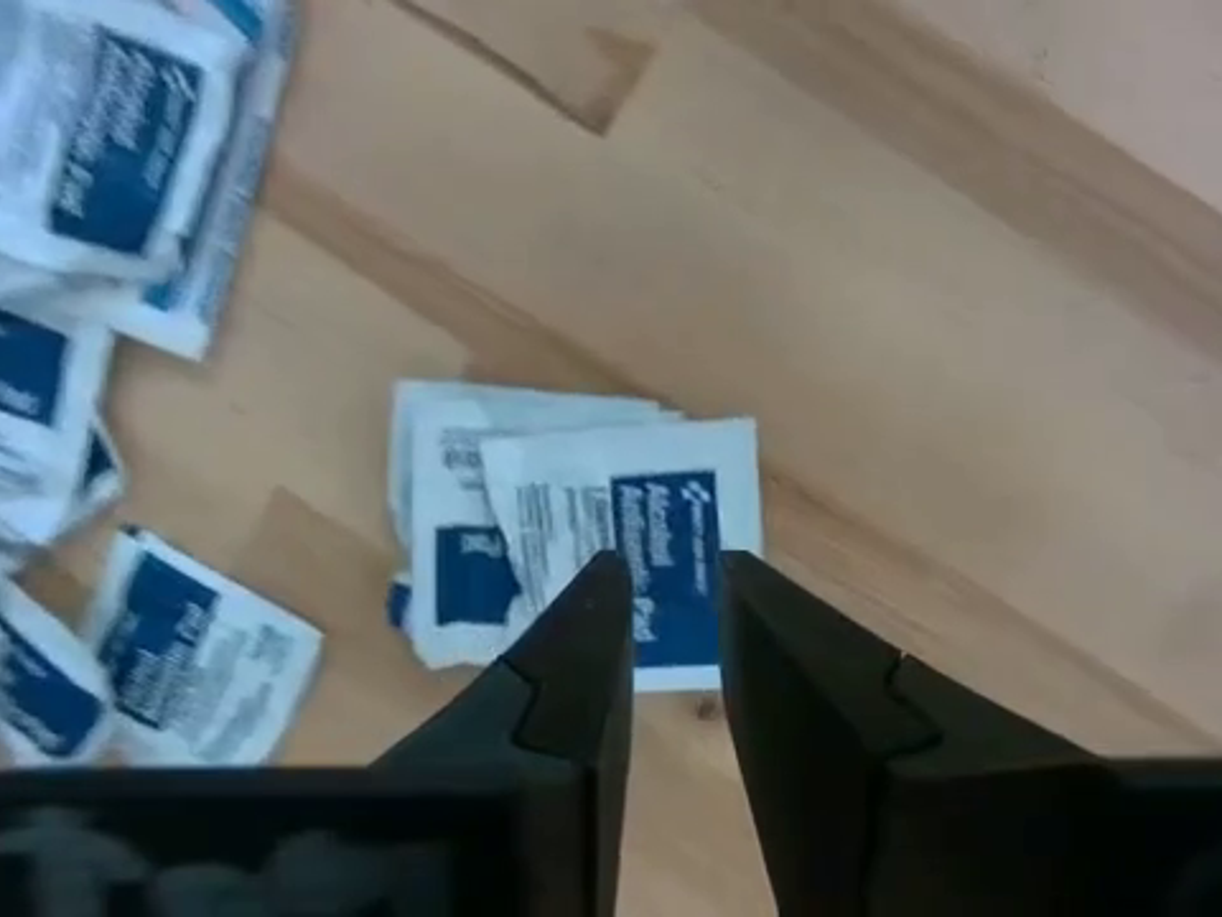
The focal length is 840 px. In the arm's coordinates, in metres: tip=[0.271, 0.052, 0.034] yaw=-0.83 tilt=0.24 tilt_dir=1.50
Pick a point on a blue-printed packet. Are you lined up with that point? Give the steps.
Blue-printed packet: pixel (614, 520)
Going straight down, the gripper lands at: (713, 515)
Error right in the image ≈ -0.018 m
Error up in the image ≈ -0.001 m
Image right, in the arm's axes = (cos(yaw), sin(yaw)) = (cos(-0.83), sin(-0.83)) = (0.675, -0.738)
Image up, in the arm's axes = (-sin(yaw), cos(yaw)) = (0.738, 0.675)
Move = error right × image right + error up × image up = -0.018 × (0.675, -0.738) + (-0.001) × (0.738, 0.675) = (-0.013, 0.013) m
Target = tip + move = (0.271, 0.052) + (-0.013, 0.013) = (0.258, 0.065) m
Distance to move = √((-0.013)² + 0.013²) = 0.018 m
Lined up (within 0.02 m)? 0.018 < 0.02, so yes
